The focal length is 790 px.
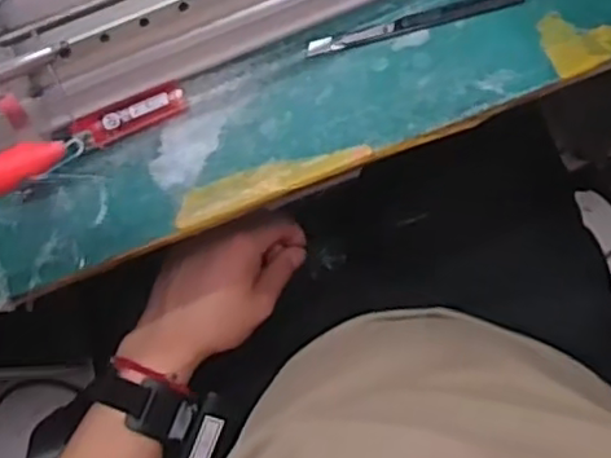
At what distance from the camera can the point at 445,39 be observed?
526 millimetres

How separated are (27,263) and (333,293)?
331mm

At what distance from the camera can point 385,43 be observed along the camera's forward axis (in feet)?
1.720

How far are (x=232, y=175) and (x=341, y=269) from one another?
0.274 m

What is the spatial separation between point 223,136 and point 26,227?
0.460 ft

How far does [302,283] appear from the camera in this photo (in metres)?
0.771

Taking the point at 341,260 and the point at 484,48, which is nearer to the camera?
the point at 484,48

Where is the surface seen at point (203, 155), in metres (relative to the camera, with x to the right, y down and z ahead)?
(-0.067, -0.049, 0.521)

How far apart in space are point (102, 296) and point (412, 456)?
28.62 inches

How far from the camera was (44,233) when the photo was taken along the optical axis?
0.515 m

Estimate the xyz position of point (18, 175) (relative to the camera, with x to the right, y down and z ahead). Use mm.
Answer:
(-145, -28, 398)

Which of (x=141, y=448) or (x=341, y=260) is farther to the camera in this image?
(x=341, y=260)

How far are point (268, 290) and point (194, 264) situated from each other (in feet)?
0.198

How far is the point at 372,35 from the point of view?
0.526 metres

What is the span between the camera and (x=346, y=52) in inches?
20.66

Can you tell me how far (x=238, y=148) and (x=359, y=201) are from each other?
0.863 feet

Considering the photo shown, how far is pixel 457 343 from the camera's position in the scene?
1.702 feet

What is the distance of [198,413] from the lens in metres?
0.591

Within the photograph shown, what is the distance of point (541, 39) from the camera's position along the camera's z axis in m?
0.523

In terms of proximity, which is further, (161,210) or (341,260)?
(341,260)

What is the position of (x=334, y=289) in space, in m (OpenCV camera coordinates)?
(0.028, 0.056, 0.769)
